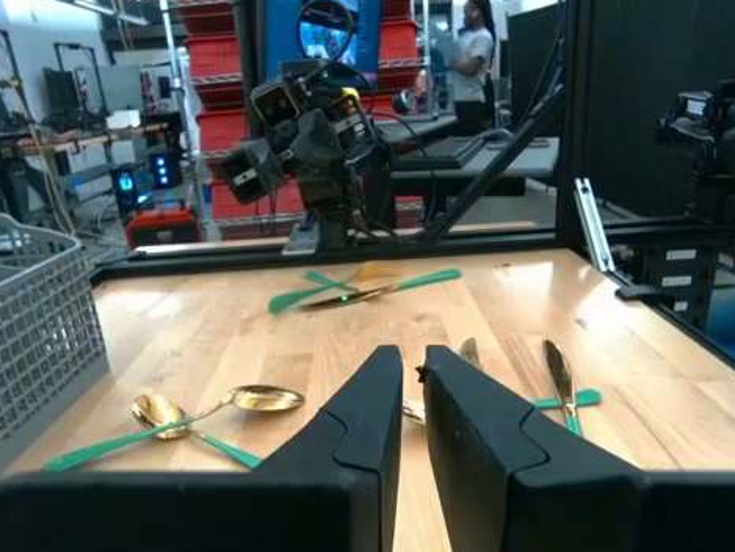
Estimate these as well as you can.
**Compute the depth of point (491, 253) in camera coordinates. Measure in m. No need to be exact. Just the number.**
0.77

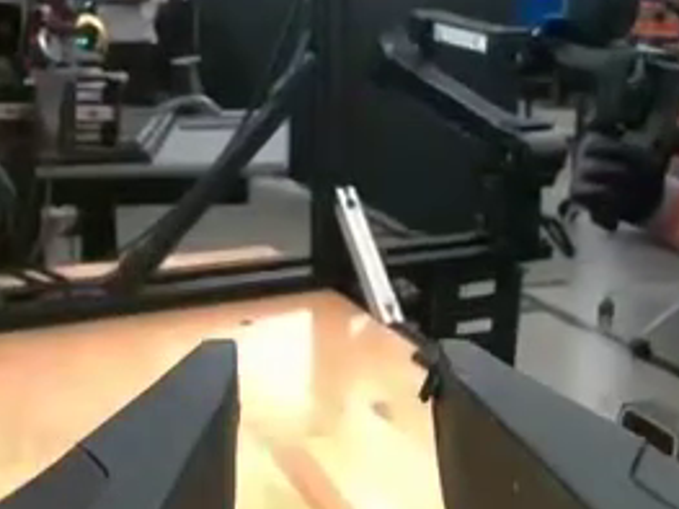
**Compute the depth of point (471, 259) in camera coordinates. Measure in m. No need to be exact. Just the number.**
0.93

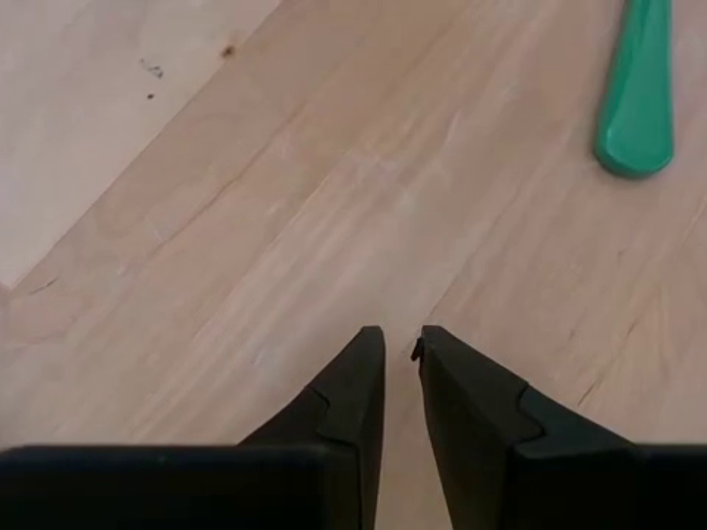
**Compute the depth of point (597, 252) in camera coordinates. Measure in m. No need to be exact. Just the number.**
0.14

